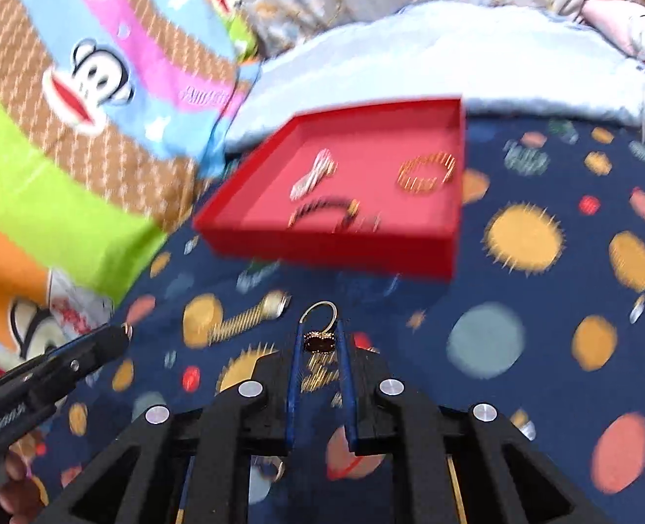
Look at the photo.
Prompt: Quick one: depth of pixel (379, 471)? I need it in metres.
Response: 0.141

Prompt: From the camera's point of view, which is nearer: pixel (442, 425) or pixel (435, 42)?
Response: pixel (442, 425)

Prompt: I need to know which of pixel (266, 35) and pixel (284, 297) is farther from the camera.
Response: pixel (266, 35)

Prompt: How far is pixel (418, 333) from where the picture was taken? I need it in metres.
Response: 0.190

